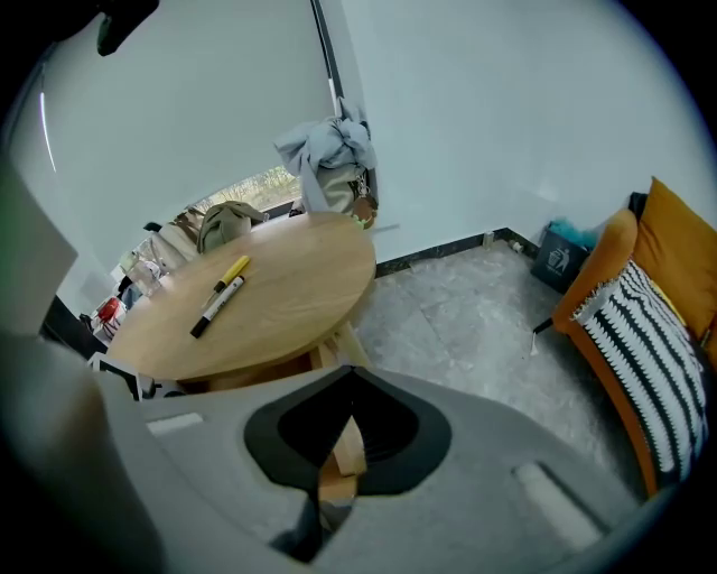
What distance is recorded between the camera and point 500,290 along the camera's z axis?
68.0 centimetres

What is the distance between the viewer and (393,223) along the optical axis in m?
0.71

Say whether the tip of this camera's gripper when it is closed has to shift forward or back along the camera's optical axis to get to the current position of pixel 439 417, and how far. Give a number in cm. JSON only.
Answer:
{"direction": "back", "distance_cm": 5.5}

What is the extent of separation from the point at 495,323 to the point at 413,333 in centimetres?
35.8

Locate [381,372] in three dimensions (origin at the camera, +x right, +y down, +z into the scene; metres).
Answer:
(0.016, 0.054, 0.096)

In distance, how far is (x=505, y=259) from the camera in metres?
0.82

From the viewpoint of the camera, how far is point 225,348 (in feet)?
0.64

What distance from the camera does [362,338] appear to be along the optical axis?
2.160ft

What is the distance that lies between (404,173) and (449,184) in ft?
0.81

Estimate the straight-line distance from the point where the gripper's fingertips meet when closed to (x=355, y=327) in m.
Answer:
0.60

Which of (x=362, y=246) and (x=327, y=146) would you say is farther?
(x=327, y=146)

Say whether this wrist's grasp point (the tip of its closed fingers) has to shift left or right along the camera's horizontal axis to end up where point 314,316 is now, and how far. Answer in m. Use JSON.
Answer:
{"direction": "left", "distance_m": 0.047}

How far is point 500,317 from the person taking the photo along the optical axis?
587mm

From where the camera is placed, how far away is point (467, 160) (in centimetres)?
58.1

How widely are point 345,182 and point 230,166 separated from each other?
1.807ft

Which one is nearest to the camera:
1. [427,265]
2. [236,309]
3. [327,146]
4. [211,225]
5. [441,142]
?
[236,309]

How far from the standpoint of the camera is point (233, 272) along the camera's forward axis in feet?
1.05

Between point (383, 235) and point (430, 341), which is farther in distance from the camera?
point (383, 235)

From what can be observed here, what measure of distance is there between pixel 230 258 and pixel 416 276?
79.9 cm

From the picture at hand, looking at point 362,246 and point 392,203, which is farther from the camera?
point 392,203

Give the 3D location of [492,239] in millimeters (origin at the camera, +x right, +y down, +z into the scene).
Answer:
(866, -285, 886)

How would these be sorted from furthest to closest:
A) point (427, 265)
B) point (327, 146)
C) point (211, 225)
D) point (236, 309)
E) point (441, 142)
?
point (427, 265), point (441, 142), point (211, 225), point (327, 146), point (236, 309)

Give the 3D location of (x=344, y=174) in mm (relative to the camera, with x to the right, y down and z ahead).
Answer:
(-37, -351, 484)

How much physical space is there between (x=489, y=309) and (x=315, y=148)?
875 mm

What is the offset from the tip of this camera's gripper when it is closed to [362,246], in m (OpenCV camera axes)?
(0.019, -0.124, 0.204)

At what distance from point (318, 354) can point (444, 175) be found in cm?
81.3

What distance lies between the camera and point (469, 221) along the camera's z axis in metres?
0.81
